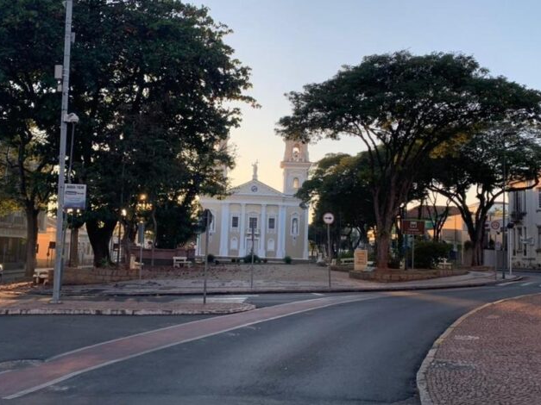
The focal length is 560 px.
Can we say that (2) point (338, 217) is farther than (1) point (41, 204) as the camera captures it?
Yes

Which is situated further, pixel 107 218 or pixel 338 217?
pixel 338 217

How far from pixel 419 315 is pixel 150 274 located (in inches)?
740

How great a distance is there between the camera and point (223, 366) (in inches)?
352

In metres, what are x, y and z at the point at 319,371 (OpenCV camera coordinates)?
(0.76, 2.62, 8.74)

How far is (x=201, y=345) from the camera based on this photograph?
35.4 feet

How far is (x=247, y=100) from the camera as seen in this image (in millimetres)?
31261

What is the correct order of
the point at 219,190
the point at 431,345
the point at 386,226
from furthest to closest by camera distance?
the point at 219,190, the point at 386,226, the point at 431,345

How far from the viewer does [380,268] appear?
3088cm

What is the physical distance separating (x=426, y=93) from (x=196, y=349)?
2051 cm

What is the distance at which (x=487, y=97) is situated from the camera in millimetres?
27741

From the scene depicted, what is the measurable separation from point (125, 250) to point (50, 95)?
879 cm

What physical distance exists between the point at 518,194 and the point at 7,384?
6246 centimetres

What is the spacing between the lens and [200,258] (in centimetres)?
6853

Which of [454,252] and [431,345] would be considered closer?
[431,345]

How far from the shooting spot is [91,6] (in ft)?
85.5

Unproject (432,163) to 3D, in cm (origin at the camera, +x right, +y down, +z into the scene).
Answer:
(1202, -291, 4216)

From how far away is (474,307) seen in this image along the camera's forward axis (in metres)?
17.6

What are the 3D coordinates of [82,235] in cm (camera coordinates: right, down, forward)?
(-2614, 462, 7797)

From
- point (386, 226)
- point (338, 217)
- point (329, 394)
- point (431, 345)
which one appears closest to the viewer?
point (329, 394)

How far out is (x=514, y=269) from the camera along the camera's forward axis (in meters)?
55.6

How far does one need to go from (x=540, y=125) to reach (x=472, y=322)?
71.9 ft

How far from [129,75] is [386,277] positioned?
1691 centimetres
